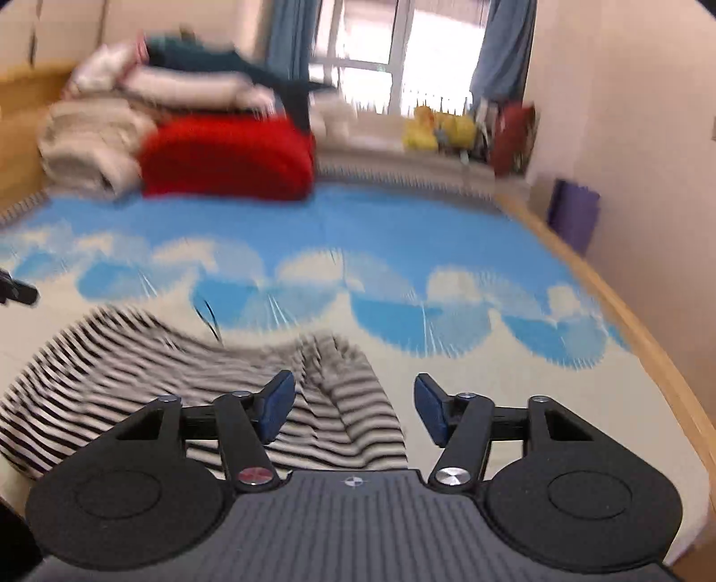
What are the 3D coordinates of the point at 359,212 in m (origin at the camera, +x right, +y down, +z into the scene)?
(0.011, -0.278, 1.001)

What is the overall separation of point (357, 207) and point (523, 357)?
71.7cm

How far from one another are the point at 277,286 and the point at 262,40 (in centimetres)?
172.4

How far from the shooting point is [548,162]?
1.30 metres

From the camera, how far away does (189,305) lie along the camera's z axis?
530 mm

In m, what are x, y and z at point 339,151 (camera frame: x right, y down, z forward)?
(-0.068, -0.659, 1.350)

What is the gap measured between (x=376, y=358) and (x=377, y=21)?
2253mm

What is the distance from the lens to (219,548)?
37 mm

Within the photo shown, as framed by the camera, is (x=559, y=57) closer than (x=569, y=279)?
No

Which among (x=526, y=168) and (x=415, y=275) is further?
(x=526, y=168)

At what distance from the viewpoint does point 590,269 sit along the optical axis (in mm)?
797

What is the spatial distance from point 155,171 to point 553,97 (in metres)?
1.75

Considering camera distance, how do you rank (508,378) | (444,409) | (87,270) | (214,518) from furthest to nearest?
(87,270), (508,378), (444,409), (214,518)

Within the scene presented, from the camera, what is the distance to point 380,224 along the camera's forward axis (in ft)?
3.07

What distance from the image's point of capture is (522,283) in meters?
0.74

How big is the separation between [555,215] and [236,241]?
1.24 meters

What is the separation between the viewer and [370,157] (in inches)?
53.53

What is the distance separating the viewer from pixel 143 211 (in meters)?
0.87

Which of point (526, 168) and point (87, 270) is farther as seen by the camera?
point (526, 168)

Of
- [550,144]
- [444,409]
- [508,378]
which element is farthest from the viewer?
[550,144]

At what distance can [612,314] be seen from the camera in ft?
2.11

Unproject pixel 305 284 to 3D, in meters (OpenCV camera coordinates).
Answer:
(-0.094, -0.034, 0.626)

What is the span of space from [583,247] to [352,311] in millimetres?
1195
